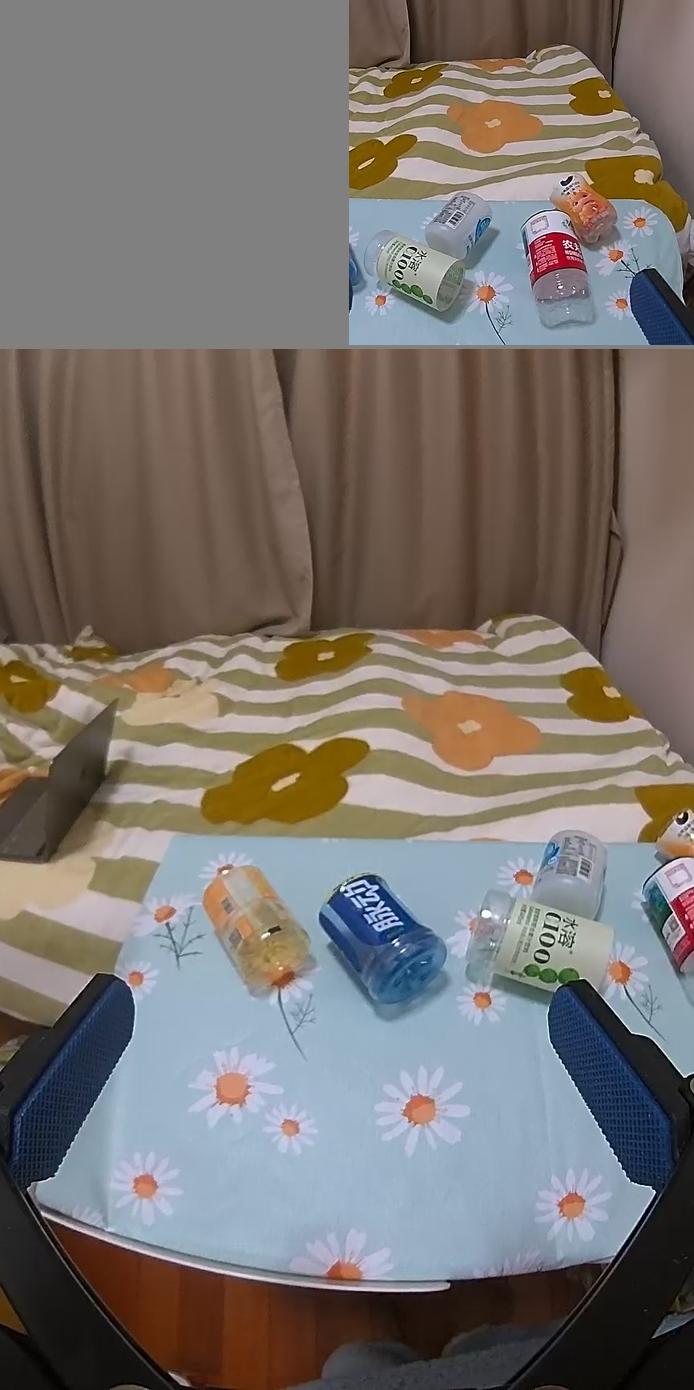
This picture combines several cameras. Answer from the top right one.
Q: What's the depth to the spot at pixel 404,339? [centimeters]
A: Somewhere near 31.9cm.
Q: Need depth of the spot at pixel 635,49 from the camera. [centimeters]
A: I'd estimate 128.0cm.
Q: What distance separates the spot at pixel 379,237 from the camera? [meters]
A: The spot at pixel 379,237 sits about 0.358m away.
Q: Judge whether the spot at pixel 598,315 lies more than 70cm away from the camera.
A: no
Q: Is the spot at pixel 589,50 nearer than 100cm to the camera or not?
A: no
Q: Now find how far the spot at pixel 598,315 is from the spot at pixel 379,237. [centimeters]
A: Straight line: 27.3cm.
